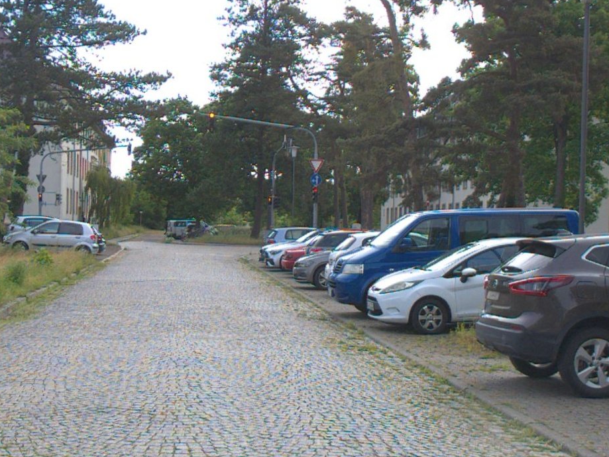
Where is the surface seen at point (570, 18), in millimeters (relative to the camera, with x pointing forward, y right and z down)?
(53257, 12864, -9688)

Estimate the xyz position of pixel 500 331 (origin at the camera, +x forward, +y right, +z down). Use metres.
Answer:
(11.43, 2.04, 1.02)

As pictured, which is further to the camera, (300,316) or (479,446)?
(300,316)

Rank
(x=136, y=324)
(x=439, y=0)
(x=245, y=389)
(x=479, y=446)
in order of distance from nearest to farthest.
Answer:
1. (x=479, y=446)
2. (x=245, y=389)
3. (x=136, y=324)
4. (x=439, y=0)

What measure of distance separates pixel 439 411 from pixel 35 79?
52734mm

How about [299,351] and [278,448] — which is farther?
[299,351]

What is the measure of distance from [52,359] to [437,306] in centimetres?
722

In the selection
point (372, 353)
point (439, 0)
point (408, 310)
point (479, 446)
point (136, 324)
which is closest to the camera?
point (479, 446)

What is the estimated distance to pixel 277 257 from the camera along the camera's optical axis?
3801 centimetres

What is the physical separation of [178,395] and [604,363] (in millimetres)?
4333

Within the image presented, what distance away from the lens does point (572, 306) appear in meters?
10.9

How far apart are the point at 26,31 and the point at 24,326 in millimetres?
43751

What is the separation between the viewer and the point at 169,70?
63.9 meters

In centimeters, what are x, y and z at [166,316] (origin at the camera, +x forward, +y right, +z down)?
(1770, -231, 140)

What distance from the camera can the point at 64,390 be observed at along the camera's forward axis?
32.0ft

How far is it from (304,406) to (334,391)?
0.94 m

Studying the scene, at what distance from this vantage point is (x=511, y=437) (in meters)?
8.82

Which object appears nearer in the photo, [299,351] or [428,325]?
[299,351]

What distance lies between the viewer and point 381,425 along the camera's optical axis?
28.1 feet

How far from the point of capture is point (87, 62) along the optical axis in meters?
66.0

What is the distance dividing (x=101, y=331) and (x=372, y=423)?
761cm

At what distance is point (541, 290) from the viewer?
1100 cm

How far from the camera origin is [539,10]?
44191 mm
